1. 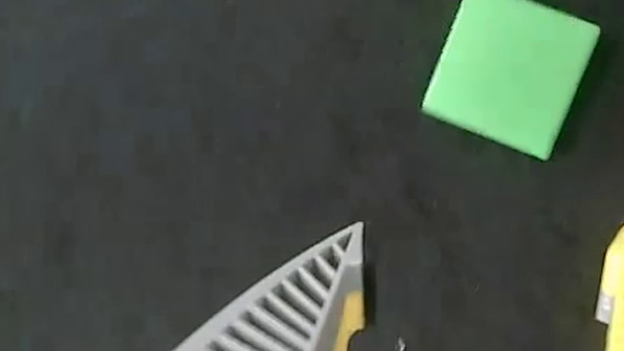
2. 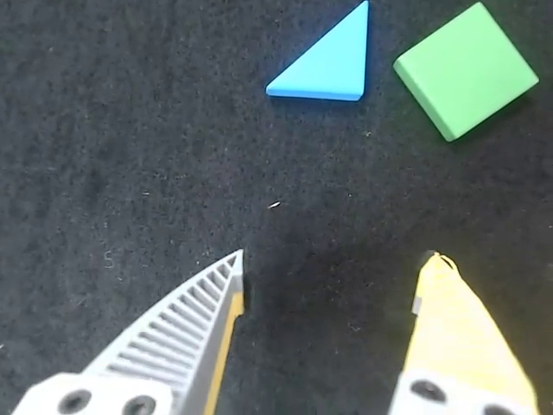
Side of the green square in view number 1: right.
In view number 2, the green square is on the right.
